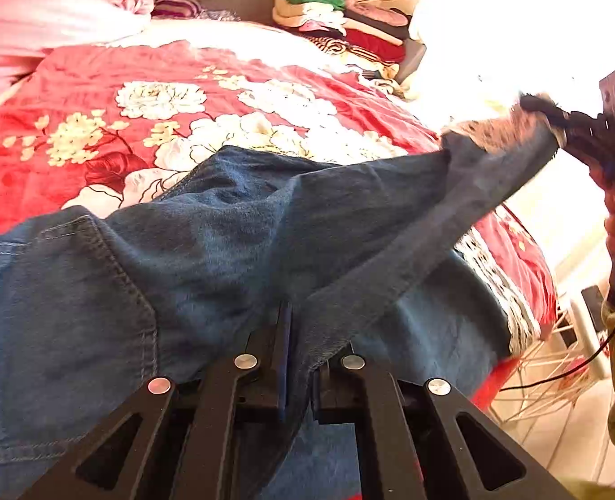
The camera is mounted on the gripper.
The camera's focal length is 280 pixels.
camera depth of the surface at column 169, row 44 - 414 mm
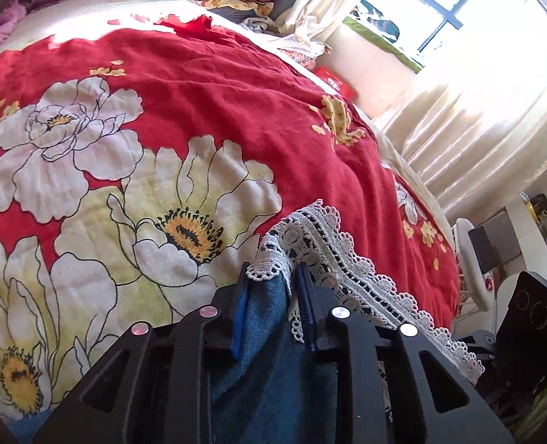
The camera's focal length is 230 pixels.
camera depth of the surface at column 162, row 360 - 61 mm
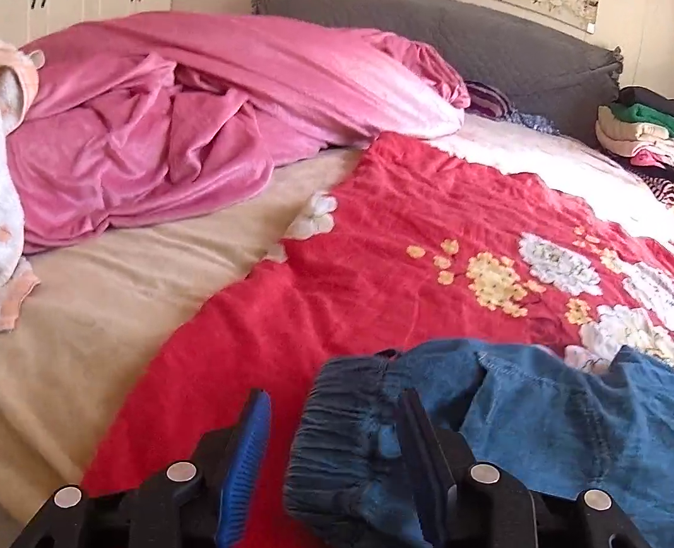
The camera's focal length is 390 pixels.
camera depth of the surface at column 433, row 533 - 62 mm
